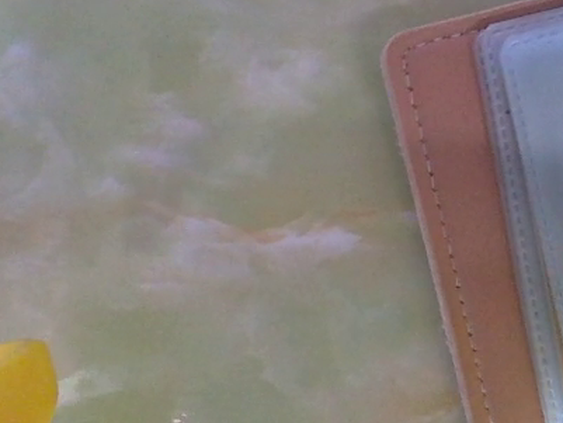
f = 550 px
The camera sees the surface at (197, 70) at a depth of 10.2 centimeters.
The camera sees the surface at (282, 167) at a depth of 10.2 centimeters.
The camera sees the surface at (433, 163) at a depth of 9.7 centimeters.
